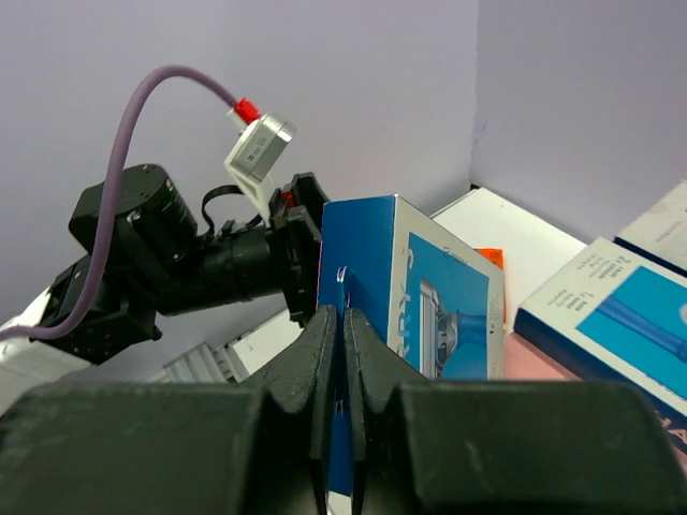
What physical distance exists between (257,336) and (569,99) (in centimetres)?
72.7

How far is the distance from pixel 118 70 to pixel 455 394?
0.599 meters

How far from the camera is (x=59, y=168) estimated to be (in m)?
0.529

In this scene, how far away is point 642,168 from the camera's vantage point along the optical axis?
69.3cm

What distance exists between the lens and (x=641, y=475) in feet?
0.095

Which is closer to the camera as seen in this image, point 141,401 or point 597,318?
point 141,401

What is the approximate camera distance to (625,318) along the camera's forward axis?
30.8 cm

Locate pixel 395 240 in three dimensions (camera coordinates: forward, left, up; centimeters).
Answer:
(15.7, -2.0, 0.6)

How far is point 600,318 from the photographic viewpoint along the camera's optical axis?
1.022 feet

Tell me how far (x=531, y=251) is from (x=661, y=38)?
0.421 m

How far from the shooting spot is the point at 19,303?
59.2 centimetres

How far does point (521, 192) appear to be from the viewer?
0.950 metres

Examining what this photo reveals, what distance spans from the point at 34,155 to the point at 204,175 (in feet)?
0.700

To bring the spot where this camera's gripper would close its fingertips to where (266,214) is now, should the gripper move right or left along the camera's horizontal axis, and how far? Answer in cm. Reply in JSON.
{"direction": "left", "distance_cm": 4.9}

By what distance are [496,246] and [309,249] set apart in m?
0.723

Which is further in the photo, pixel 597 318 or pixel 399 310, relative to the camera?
pixel 597 318

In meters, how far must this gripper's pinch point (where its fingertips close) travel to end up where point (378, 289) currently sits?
0.018

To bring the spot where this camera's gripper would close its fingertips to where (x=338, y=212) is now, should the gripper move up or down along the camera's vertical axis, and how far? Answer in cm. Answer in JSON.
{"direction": "up", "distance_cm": 3.5}

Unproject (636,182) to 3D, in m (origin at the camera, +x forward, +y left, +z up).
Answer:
(0.716, -0.505, 0.125)

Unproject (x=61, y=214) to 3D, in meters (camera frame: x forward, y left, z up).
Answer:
(0.559, 0.374, 0.056)

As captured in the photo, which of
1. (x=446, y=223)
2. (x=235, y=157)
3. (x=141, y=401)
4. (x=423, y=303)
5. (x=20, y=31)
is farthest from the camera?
(x=446, y=223)

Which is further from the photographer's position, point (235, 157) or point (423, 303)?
point (235, 157)

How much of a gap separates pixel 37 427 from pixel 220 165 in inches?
25.89

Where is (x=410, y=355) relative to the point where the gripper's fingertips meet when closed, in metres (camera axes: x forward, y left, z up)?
(0.015, -0.030, -0.020)

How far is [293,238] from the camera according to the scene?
0.879 feet

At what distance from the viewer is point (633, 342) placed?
29.4 cm

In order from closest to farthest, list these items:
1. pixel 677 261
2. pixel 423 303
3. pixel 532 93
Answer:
1. pixel 423 303
2. pixel 677 261
3. pixel 532 93
